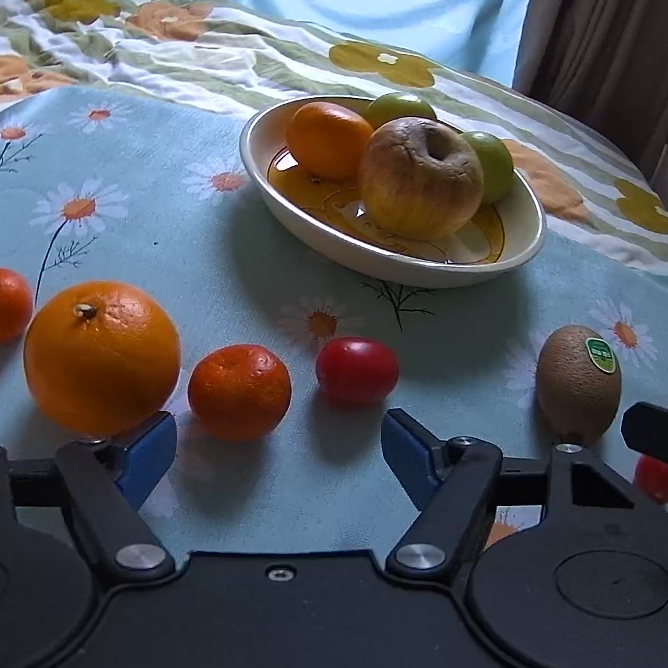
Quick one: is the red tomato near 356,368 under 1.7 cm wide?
no
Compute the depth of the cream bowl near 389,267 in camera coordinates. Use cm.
Maybe 21.9 cm.
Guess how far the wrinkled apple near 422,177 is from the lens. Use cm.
Close to 22.4 cm.
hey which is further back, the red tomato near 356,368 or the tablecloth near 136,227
The tablecloth is more distant.
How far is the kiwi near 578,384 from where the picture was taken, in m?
Looks like 0.185 m.
